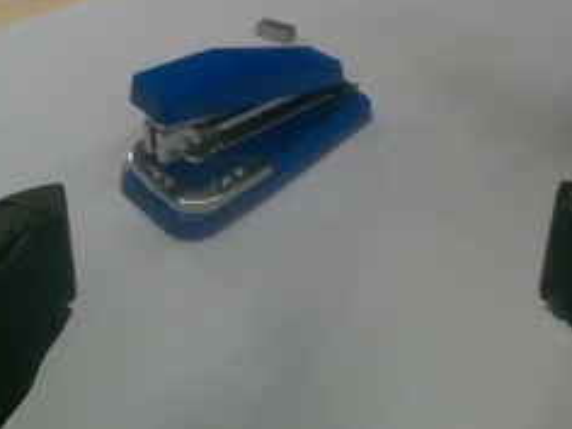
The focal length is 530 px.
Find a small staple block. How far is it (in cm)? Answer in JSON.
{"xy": [275, 32], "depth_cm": 34.6}
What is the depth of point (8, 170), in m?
0.244
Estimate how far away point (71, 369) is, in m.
0.172
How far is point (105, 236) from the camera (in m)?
0.216
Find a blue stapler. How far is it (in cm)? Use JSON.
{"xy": [253, 107], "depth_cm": 23.3}
